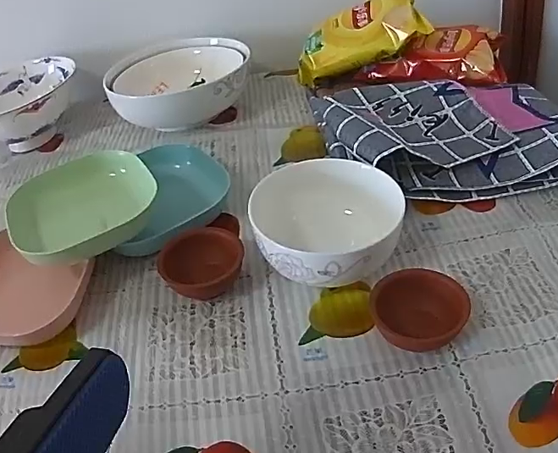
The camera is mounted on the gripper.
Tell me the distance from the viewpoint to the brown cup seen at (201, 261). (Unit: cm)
approximately 43.8 centimetres
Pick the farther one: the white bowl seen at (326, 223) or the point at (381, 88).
the point at (381, 88)
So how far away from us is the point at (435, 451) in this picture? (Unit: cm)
approximately 29.7 centimetres
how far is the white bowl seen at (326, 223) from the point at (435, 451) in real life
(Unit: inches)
approximately 8.5 inches
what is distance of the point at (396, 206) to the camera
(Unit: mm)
approximately 406 millimetres
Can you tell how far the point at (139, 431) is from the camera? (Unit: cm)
approximately 33.2 centimetres
